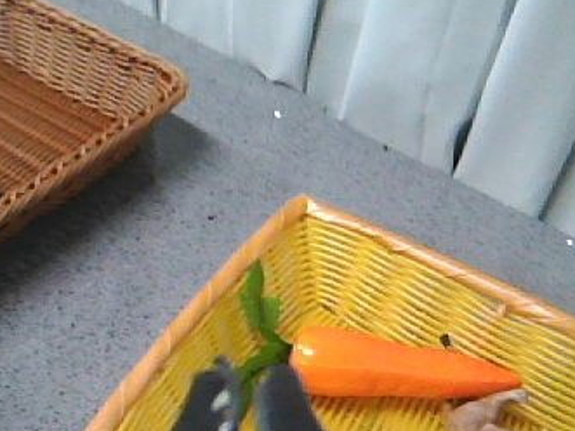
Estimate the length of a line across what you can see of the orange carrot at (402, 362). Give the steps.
True size ≈ 12.4 cm
Edge pixels: (290, 360), (495, 364)
Size in pixels = √((495 − 290)² + (364 − 360)²) = 205 px
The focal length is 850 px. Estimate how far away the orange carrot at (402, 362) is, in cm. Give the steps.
Depth = focal length × true size ÷ size in pixels = 850 × 12.4 ÷ 205 = 51.4 cm
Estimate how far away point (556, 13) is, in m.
0.593
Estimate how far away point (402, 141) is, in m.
0.733
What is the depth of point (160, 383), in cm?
45.5
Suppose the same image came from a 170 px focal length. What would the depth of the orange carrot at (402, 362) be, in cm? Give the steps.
Depth = focal length × true size ÷ size in pixels = 170 × 12.4 ÷ 205 = 10.3 cm
